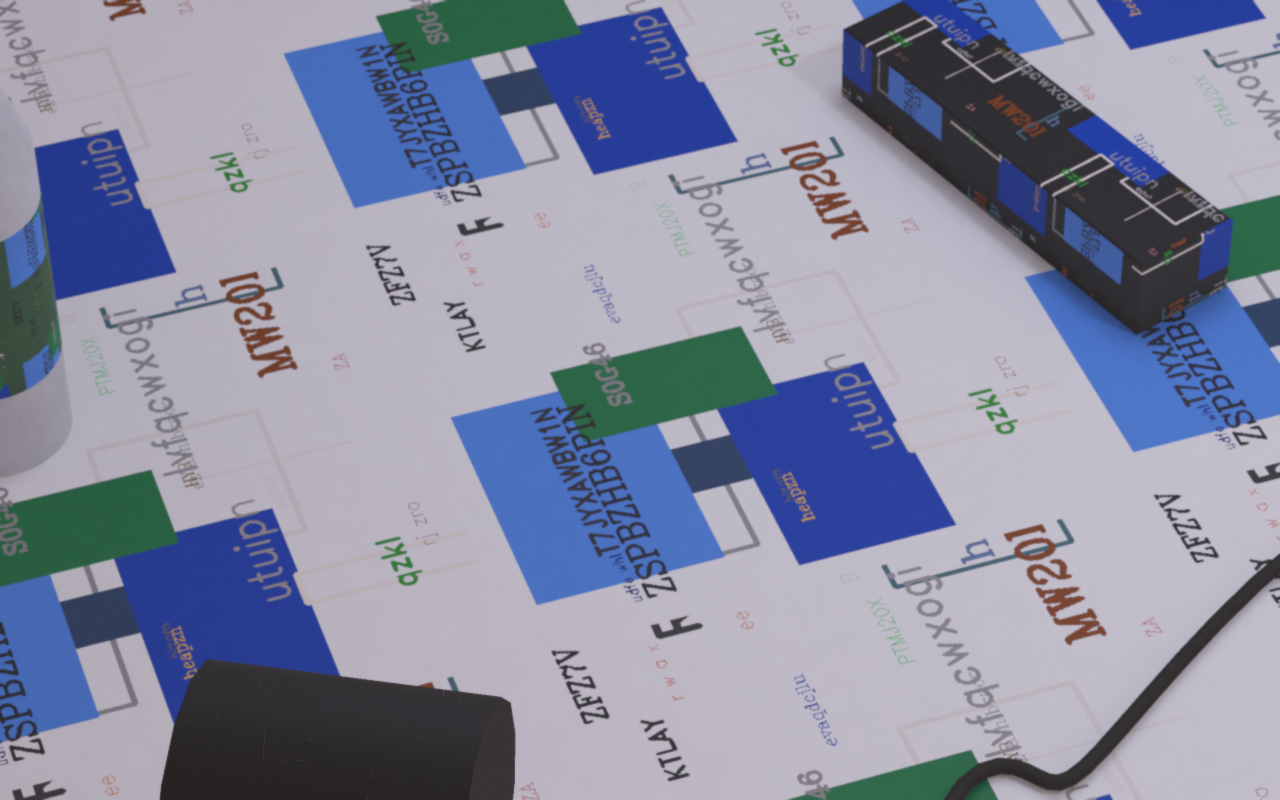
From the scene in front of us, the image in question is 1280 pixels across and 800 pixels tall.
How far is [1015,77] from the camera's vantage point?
1.780 metres

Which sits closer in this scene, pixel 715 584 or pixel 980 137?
pixel 715 584

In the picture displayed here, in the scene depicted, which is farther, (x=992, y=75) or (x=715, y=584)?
(x=992, y=75)

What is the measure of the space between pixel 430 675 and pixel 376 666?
0.067 feet

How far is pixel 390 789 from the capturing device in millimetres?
1020

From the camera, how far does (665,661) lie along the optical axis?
1.593 meters

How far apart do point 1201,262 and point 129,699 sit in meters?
0.460

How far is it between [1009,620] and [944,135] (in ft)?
0.835

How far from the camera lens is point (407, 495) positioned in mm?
1659

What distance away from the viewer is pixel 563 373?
67.24 inches

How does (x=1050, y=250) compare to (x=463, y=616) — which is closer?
(x=463, y=616)

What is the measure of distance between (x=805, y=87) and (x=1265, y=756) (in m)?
0.412

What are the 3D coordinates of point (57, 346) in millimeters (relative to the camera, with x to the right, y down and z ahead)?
(-222, -20, 1656)

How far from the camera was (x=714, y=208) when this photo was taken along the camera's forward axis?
1.779 metres

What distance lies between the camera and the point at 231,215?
178.1cm

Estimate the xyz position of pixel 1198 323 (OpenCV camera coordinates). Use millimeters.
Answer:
(222, -30, 1724)

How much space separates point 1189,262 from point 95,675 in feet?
1.509

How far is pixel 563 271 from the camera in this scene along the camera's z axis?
175.2 cm

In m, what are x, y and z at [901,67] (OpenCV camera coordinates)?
(0.108, -0.137, 1.786)

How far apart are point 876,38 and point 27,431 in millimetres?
395

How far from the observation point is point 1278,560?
1619mm
